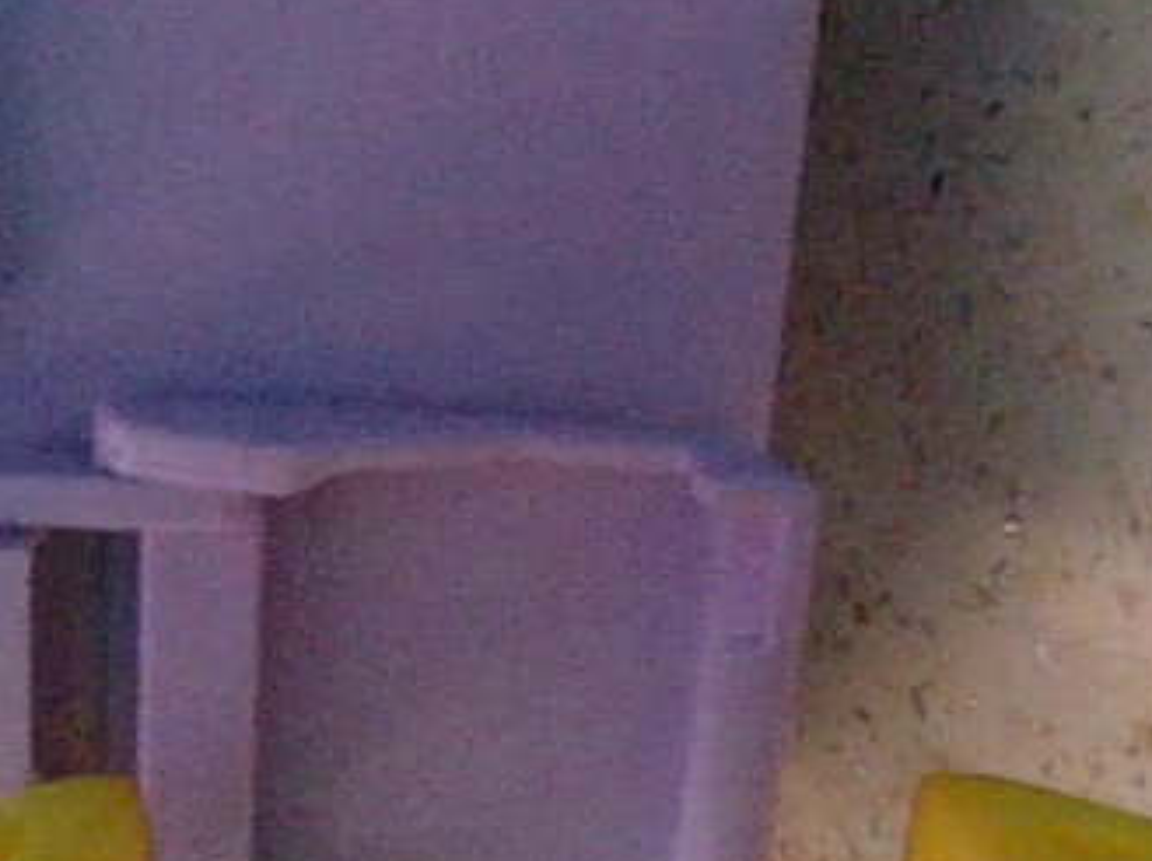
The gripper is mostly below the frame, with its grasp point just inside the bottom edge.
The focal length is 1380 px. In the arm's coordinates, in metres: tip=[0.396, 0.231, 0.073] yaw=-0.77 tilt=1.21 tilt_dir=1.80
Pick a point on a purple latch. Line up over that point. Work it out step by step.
Purple latch: pixel (432, 743)
Where the gripper would land: (683, 822)
Offset right in the image ≈ -0.008 m
Offset up in the image ≈ 0.004 m
Image right, in the arm's axes = (cos(yaw), sin(yaw)) = (cos(-0.77), sin(-0.77)) = (0.718, -0.696)
Image up, in the arm's axes = (-sin(yaw), cos(yaw)) = (0.696, 0.718)
Move = offset right × image right + offset up × image up = -0.008 × (0.718, -0.696) + 0.004 × (0.696, 0.718) = (-0.003, 0.008) m
Target = tip + move = (0.396, 0.231) + (-0.003, 0.008) = (0.393, 0.239) m
Length of the move = √((-0.003)² + 0.008²) = 0.009 m
Already lined up (within 0.02 m)? 0.009 < 0.02, so yes
